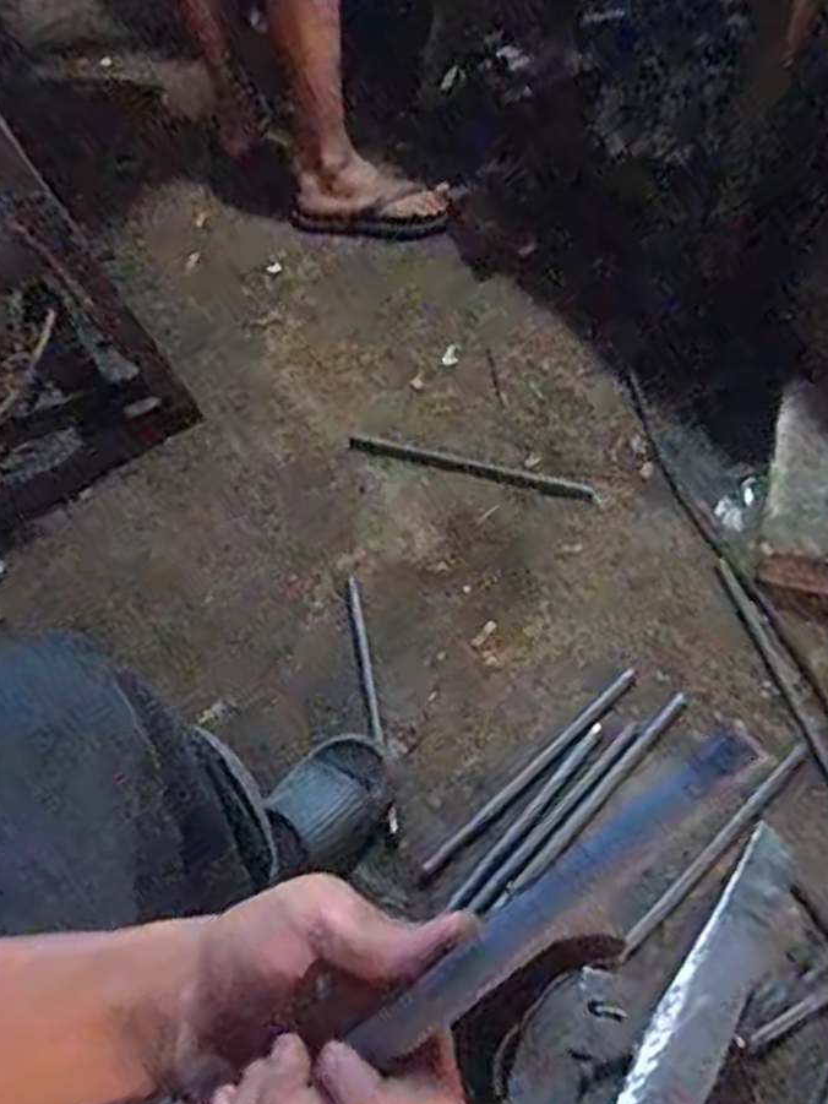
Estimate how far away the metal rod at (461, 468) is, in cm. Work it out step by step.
Endpoints: (348, 440), (599, 496)
Actual size ~ 35.3 cm
Size in pixels = sqrt((599 - 348)**2 + (496 - 440)**2) = 257 px
Focal length ~ 920 px
Depth = focal length * actual size / size in pixels = 920 * 35.3 / 257 = 126.4 cm
